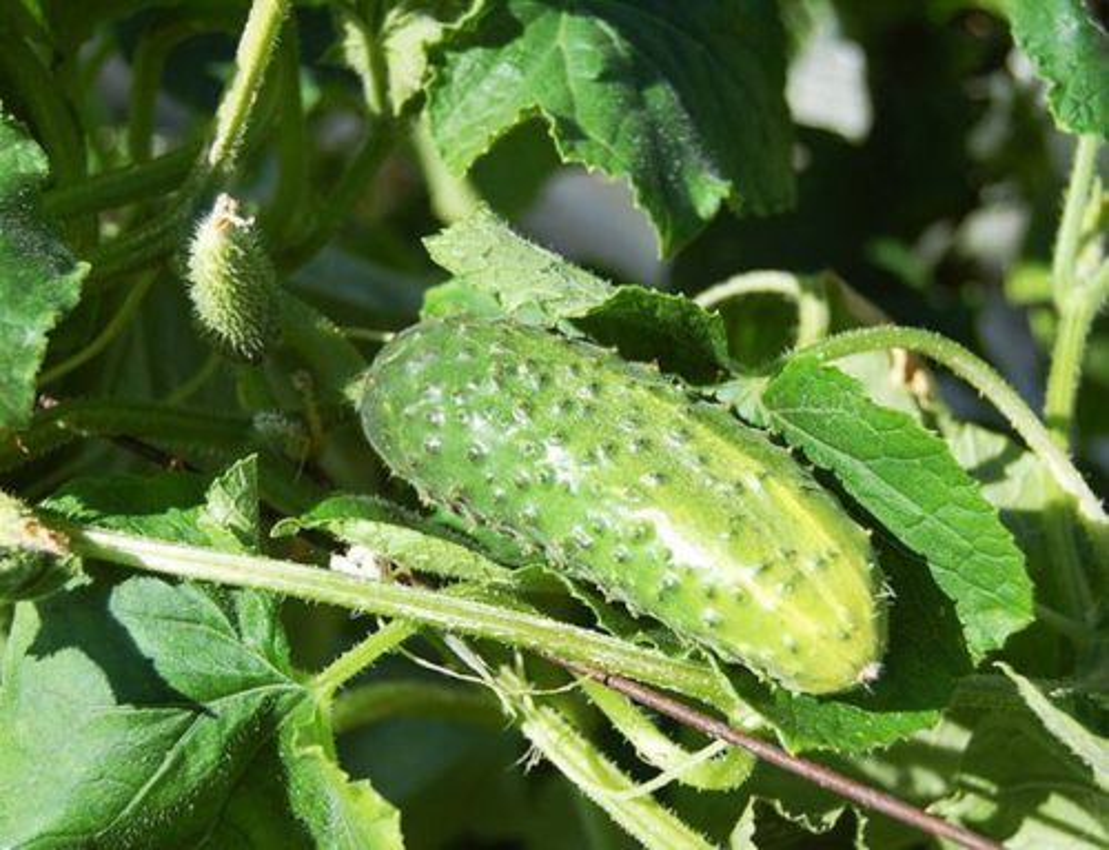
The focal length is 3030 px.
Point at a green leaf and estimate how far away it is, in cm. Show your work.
Position in the image: (908, 493)
Endpoints: (786, 365), (1028, 622)
Size in pixels = √((1028 - 786)² + (622 - 365)²) = 353 px
Actual size ≈ 6.2 cm
Distance = focal length × actual size / size in pixels = 3030 × 6.2 / 353 = 53.2 cm
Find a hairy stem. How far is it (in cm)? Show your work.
Position in the image: (398, 602)
Endpoints: (52, 522), (724, 695)
Size in pixels = √((724 - 52)² + (695 - 522)²) = 694 px
Actual size ≈ 12.1 cm
Distance = focal length × actual size / size in pixels = 3030 × 12.1 / 694 = 52.8 cm
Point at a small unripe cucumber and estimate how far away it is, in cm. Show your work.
Position in the image: (633, 493)
Endpoints: (384, 351), (881, 635)
Size in pixels = √((881 - 384)² + (635 - 351)²) = 572 px
Actual size ≈ 9.8 cm
Distance = focal length × actual size / size in pixels = 3030 × 9.8 / 572 = 51.9 cm
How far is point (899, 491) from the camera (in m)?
0.532
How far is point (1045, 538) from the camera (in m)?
0.616
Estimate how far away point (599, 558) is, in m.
0.515
